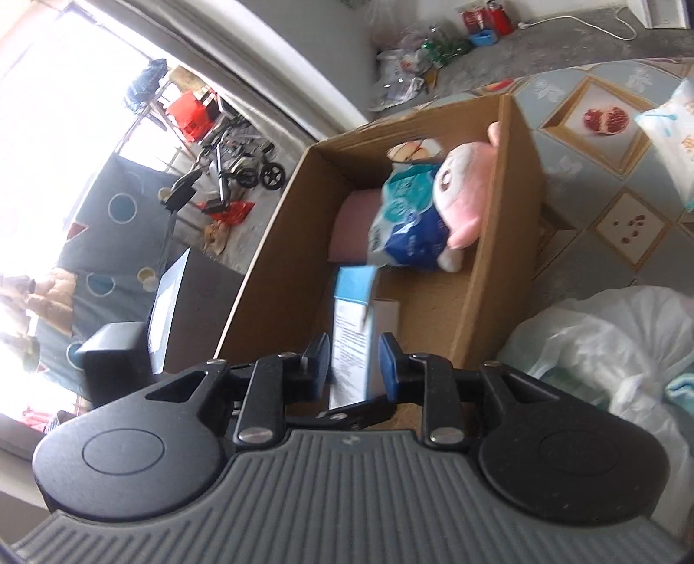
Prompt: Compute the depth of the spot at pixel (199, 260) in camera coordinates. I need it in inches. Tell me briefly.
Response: The range from the camera to the spot at pixel (199, 260) is 51.7in.

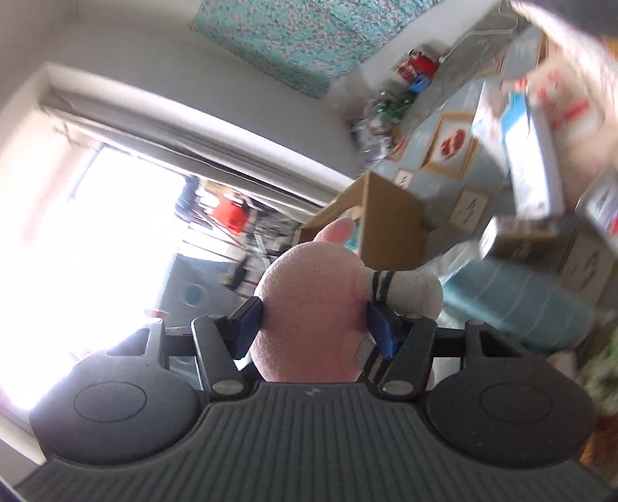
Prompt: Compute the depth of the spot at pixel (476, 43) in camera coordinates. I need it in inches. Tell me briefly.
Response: The range from the camera to the spot at pixel (476, 43) is 46.5in.

